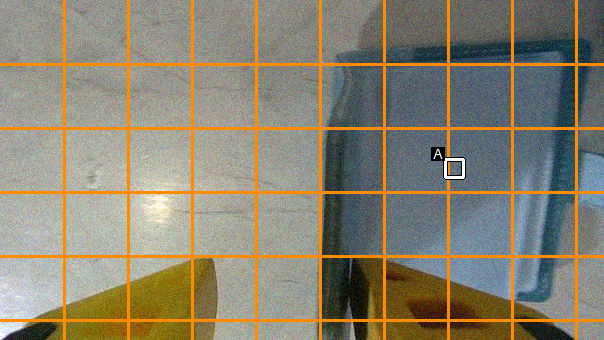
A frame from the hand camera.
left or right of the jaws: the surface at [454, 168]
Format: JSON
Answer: {"value": "right"}
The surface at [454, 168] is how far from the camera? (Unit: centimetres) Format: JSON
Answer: {"value_cm": 15}
